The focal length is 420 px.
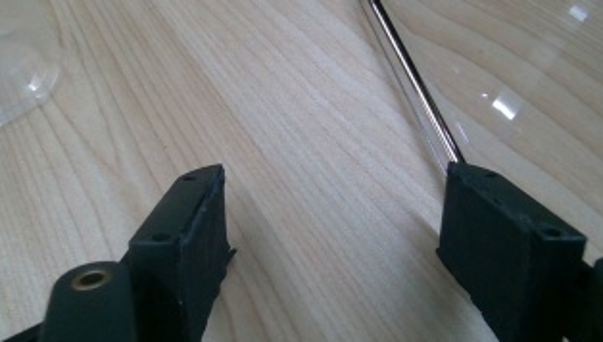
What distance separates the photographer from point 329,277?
0.104 meters

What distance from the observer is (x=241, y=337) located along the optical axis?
0.097 metres

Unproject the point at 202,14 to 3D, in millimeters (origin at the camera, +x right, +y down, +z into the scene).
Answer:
(-36, -58, 152)

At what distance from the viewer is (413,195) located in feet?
0.377

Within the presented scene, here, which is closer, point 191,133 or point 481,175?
point 481,175

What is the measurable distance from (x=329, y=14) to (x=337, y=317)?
0.348ft

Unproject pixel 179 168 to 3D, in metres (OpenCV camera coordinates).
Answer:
(-0.035, -0.001, 0.120)

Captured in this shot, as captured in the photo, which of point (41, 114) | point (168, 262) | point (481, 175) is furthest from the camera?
point (41, 114)

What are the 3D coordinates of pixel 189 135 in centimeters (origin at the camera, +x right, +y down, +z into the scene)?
(-3.4, -1.1, 12.5)

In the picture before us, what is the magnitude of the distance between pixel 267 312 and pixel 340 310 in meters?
0.017

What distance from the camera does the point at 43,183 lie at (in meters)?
0.117

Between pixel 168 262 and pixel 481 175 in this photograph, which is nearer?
pixel 168 262

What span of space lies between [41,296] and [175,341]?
0.057 m

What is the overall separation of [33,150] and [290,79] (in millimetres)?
81

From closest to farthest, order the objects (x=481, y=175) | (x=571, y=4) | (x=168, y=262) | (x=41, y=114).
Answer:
(x=168, y=262)
(x=481, y=175)
(x=41, y=114)
(x=571, y=4)

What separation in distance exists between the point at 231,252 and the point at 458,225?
0.055 meters

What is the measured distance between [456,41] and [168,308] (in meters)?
0.127

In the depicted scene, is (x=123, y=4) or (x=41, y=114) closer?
(x=41, y=114)

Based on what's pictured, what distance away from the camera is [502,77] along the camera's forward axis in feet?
0.443

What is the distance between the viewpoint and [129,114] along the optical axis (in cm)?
12.9

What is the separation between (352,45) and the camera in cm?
14.4

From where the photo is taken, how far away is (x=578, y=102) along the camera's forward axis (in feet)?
0.426

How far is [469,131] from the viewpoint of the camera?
125 millimetres
